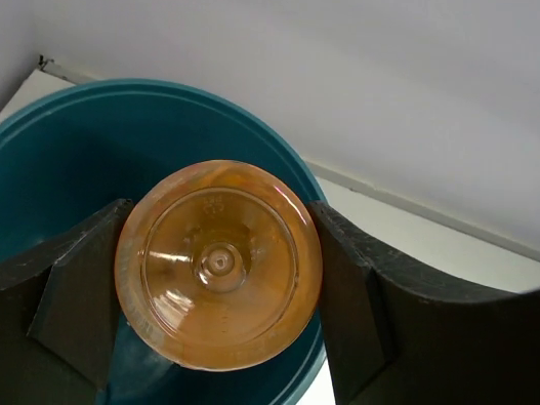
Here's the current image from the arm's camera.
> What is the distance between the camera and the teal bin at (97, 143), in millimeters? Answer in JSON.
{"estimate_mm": 327}
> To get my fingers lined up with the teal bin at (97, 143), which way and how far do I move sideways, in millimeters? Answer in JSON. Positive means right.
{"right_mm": -107}
